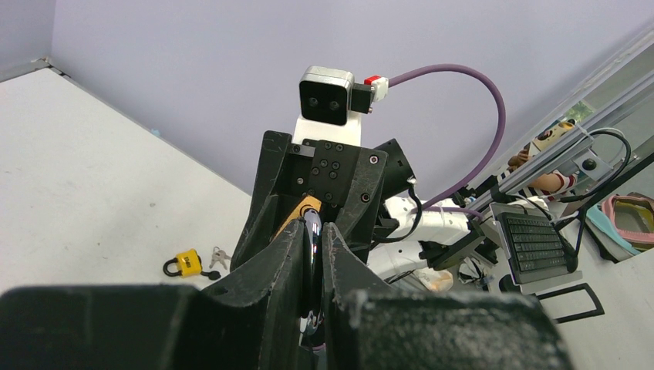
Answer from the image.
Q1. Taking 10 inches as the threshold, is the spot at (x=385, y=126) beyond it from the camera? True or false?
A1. true

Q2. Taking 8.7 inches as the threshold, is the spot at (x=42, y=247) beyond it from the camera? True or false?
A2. true

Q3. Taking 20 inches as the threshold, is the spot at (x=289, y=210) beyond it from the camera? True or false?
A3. false

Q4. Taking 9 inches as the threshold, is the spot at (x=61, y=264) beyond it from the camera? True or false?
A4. true

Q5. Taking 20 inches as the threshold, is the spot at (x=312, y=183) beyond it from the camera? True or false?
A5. false

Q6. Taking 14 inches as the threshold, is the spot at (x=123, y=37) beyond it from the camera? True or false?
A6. true

